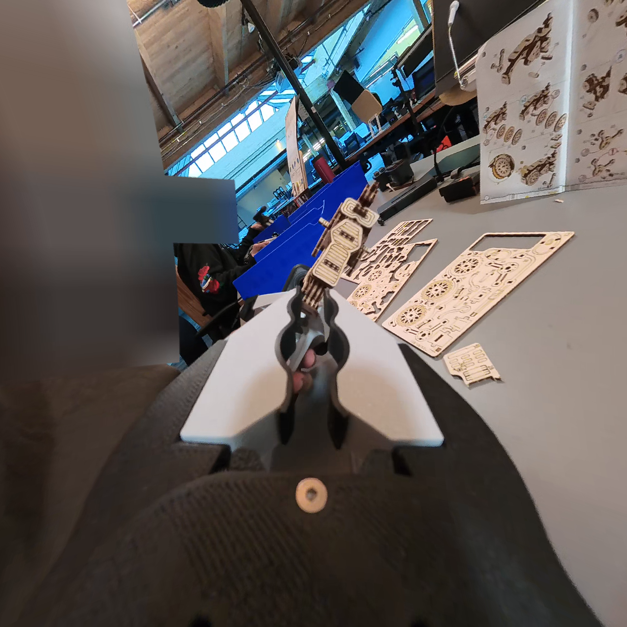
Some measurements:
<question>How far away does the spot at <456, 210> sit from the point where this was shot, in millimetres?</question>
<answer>412 millimetres</answer>
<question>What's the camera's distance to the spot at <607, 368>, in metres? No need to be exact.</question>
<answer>0.15 metres</answer>
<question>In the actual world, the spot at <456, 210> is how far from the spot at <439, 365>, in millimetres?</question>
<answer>307 millimetres</answer>
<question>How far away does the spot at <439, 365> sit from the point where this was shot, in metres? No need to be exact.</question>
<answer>0.22 metres</answer>
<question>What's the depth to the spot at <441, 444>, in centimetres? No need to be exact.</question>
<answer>6 centimetres</answer>
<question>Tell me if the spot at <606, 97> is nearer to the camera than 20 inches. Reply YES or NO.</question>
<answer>YES</answer>
